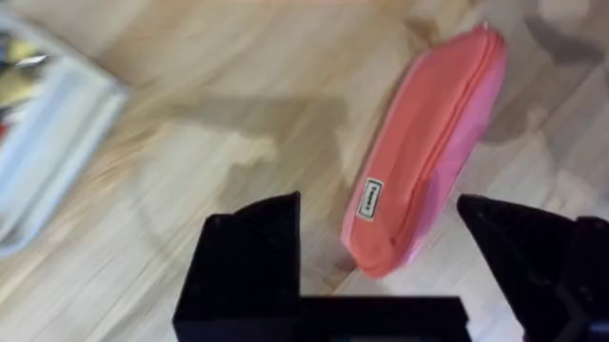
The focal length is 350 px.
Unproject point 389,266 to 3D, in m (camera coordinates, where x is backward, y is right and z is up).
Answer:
(-0.282, 0.072, -0.075)

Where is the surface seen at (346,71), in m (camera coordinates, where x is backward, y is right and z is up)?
(-0.341, 0.044, 0.101)

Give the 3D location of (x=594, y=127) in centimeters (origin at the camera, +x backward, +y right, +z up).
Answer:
(-37.1, 31.3, 5.0)

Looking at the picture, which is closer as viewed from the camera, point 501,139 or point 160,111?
point 160,111

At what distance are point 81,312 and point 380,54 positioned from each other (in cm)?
38.8

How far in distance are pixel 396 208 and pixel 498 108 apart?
176mm

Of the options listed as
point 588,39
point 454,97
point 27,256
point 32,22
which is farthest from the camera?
point 588,39

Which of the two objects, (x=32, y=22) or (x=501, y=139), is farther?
(x=501, y=139)

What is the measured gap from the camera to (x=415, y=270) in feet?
1.20

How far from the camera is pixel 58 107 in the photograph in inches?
11.80

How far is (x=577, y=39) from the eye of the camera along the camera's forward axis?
14.22 inches

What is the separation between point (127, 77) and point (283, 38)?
0.493 ft

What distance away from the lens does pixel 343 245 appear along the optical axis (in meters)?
0.35

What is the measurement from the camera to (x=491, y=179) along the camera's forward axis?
36.5 cm

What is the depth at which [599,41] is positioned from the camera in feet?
1.19

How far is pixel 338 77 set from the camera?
0.34 m

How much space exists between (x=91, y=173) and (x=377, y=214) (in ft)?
0.88

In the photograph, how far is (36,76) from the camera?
29.0 cm

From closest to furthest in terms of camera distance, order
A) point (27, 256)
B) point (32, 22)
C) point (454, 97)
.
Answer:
point (454, 97)
point (32, 22)
point (27, 256)

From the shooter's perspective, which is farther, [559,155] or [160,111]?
[559,155]

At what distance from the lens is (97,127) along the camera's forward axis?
0.32 meters

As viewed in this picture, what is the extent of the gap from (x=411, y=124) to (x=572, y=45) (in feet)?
0.72

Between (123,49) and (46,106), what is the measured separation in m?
0.08
